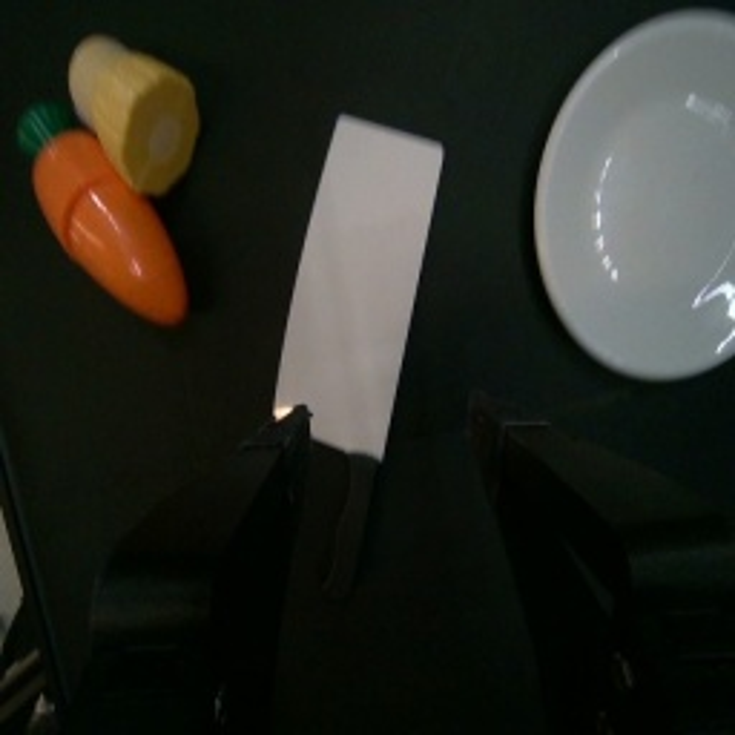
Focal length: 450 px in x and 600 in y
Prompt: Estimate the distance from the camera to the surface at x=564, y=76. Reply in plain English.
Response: The depth at the surface at x=564, y=76 is 24.1 cm.

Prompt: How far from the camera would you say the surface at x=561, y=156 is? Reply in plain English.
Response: The camera is separated from the surface at x=561, y=156 by 22.6 cm.

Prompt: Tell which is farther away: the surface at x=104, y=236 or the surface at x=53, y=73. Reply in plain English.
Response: Of the surface at x=104, y=236 and the surface at x=53, y=73, the more distant from the viewpoint is the surface at x=53, y=73.

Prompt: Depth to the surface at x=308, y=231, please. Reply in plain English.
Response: The surface at x=308, y=231 sits 26.0 cm from the camera.

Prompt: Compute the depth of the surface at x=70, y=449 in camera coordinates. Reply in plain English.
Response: Relative to the camera, the surface at x=70, y=449 sits at a depth of 28.6 cm.

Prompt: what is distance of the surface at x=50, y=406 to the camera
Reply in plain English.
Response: From the viewpoint of this photo, the surface at x=50, y=406 is 28.6 cm away.

